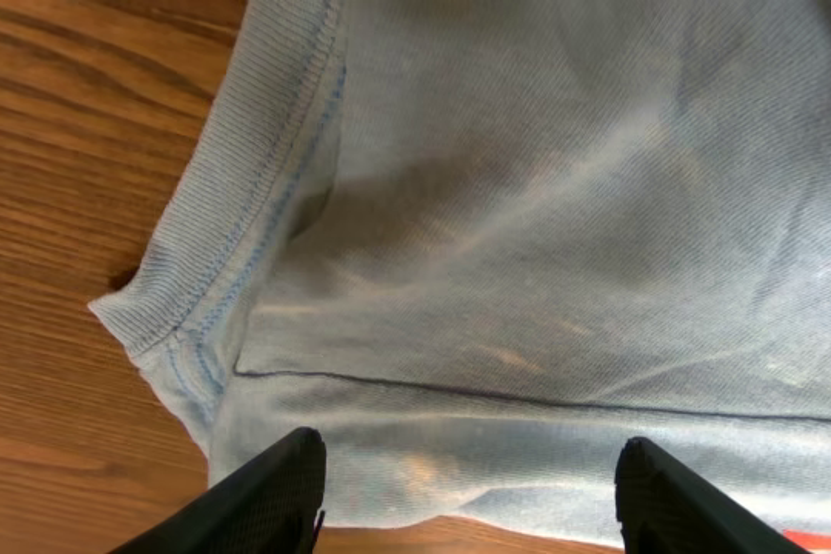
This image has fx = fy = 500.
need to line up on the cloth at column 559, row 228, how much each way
Right by 2.0 cm, then up by 3.2 cm.
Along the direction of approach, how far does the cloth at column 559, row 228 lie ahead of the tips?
3.7 cm.
